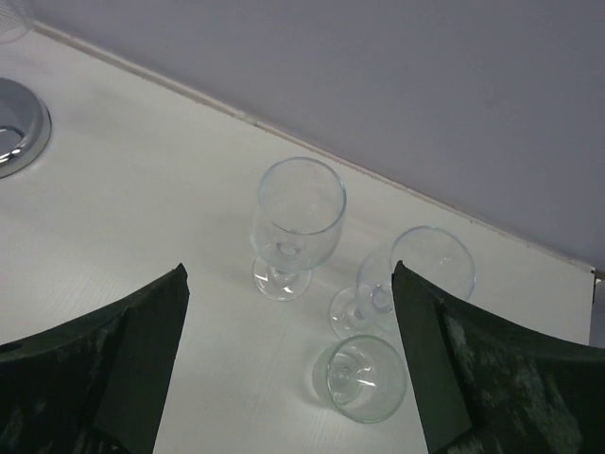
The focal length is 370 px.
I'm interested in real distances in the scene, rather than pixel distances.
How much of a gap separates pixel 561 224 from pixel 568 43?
24.9 cm

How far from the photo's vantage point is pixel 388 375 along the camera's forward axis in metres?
0.303

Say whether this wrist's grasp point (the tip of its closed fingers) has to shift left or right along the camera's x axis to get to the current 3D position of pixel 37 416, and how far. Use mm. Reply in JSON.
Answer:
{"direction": "left", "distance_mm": 42}

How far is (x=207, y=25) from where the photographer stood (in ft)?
1.356

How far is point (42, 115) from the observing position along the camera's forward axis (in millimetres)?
461

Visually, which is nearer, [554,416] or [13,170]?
[554,416]

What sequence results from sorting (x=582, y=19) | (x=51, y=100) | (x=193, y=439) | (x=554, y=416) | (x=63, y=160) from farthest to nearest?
(x=51, y=100)
(x=63, y=160)
(x=193, y=439)
(x=582, y=19)
(x=554, y=416)

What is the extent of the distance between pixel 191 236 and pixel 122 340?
35.9 cm

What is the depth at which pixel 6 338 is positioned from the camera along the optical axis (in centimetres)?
37.4

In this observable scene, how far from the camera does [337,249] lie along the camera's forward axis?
45.9cm

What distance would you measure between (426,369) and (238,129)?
0.456 metres

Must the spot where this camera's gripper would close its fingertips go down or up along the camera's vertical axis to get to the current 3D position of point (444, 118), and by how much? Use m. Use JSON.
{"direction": "up", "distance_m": 0.136}

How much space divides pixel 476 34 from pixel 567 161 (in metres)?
0.169

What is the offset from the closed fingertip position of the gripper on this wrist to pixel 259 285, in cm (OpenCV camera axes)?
(-4.7, 4.5, 28.1)

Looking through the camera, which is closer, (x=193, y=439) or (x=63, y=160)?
(x=193, y=439)

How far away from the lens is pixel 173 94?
519mm

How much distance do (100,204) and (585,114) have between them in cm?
51.3

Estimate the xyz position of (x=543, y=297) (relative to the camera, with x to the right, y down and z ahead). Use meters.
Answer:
(0.305, 0.088, 0.471)

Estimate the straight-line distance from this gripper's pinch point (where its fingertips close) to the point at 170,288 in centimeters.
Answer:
4.5

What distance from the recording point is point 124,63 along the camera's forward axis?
52.8 cm

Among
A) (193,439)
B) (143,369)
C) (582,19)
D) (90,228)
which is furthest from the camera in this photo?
(90,228)

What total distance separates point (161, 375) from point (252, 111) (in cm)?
44.8

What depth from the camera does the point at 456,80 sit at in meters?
0.347

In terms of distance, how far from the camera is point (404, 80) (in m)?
0.370

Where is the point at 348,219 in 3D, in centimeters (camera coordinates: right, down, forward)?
(5.6, -1.2, 47.9)

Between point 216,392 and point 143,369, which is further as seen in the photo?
point 216,392

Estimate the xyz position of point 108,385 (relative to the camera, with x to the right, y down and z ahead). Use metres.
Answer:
(-0.047, 0.038, 0.089)
